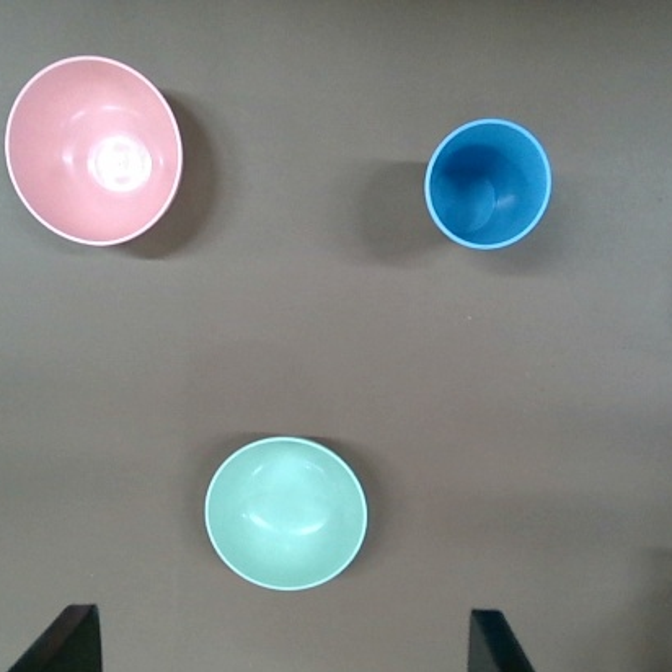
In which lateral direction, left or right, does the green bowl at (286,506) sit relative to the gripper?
left
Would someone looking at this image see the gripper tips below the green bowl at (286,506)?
yes
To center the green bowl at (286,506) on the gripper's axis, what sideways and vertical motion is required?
left 2.7 cm, then down 9.0 cm
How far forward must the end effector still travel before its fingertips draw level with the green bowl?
40.6 cm
